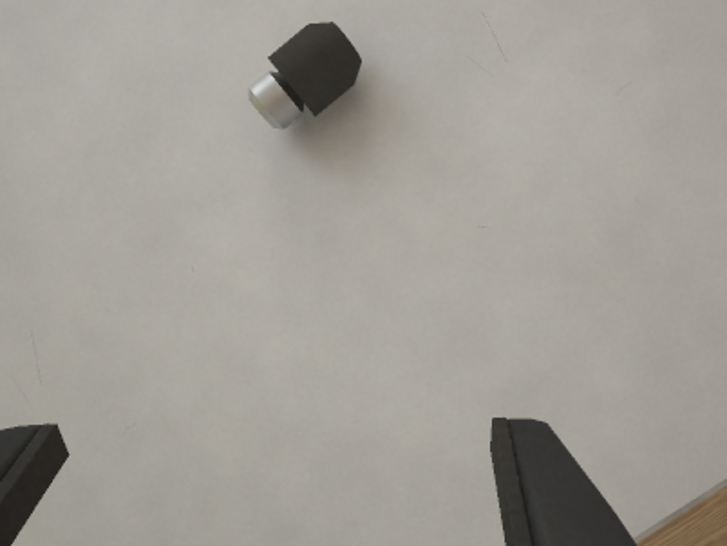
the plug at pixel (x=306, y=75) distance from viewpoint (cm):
19.9
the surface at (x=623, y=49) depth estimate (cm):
19.4
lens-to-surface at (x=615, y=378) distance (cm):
17.5
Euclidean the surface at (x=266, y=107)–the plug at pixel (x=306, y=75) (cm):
1.7
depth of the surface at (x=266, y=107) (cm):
20.4
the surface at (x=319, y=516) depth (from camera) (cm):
19.2
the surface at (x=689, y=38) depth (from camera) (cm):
18.9
